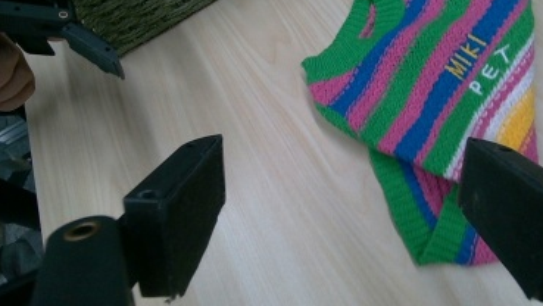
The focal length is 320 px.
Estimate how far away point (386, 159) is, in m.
0.214
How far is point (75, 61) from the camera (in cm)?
33.4
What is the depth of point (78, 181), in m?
0.272
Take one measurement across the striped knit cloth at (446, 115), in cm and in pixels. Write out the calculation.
True size ≈ 12.8 cm
Edges: (325, 118), (533, 113)
Size in the image = √((533 − 325)² + (118 − 113)²) = 208 px
